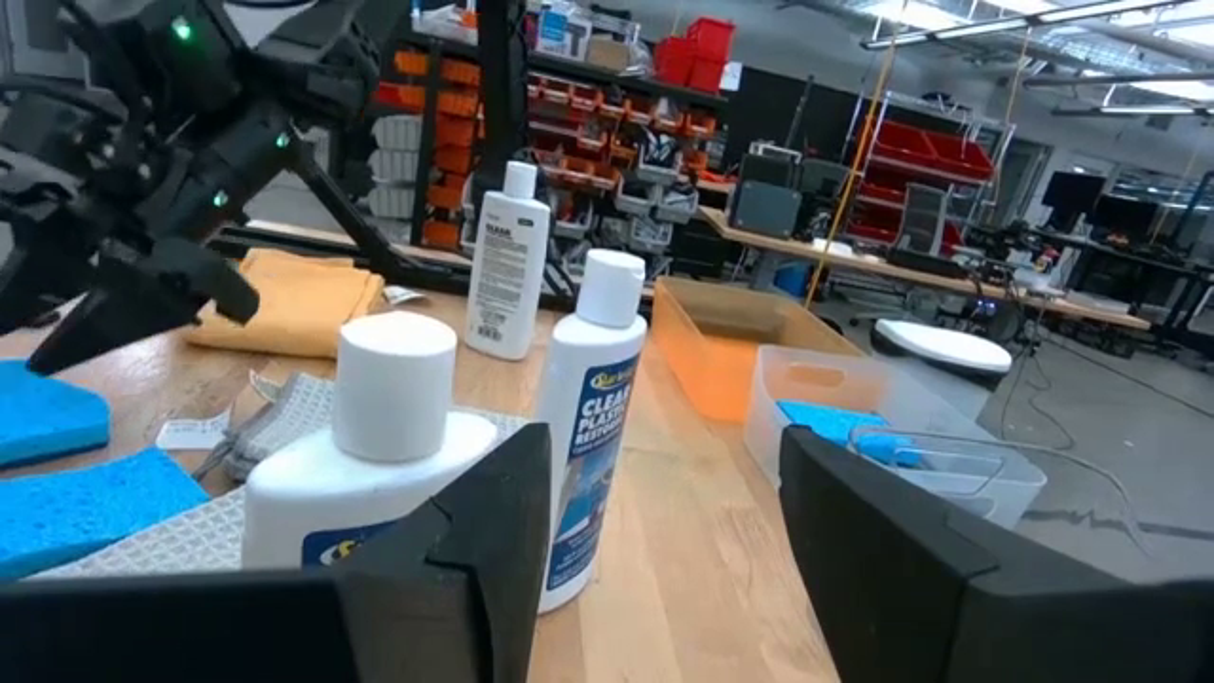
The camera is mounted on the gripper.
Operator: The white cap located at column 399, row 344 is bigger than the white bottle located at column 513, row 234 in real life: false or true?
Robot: False
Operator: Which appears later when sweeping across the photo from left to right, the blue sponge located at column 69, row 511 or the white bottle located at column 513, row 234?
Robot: The white bottle
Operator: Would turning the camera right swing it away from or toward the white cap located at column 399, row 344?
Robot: Away from
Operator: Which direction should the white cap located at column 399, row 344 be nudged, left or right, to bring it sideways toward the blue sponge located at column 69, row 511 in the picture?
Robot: Left
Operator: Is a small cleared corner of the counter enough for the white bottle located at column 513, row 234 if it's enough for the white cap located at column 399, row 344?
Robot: No
